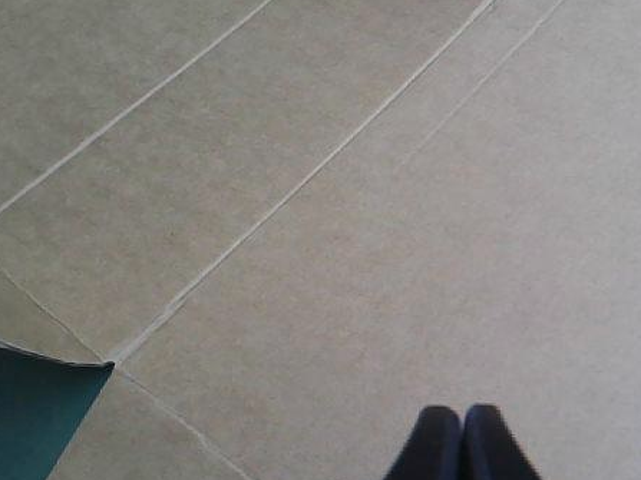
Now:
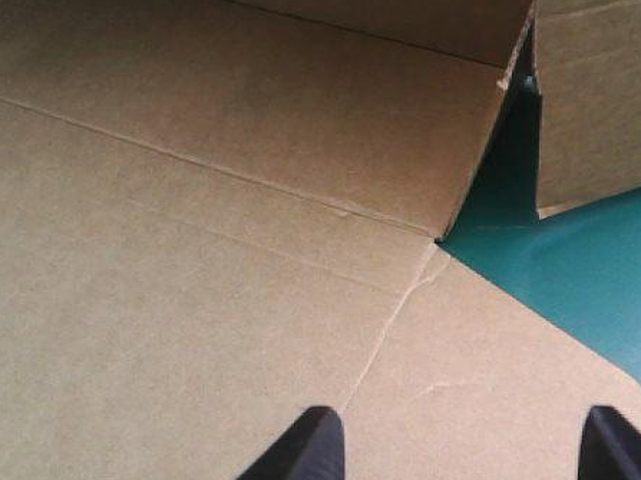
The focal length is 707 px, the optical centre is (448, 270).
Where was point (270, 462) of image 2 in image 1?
on the gripper
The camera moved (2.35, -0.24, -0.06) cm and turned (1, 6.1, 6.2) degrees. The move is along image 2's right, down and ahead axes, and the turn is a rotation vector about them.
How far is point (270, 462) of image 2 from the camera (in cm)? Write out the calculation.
In image 1: it moves with the camera, so can't triangulate
Depth: about 9.7 cm
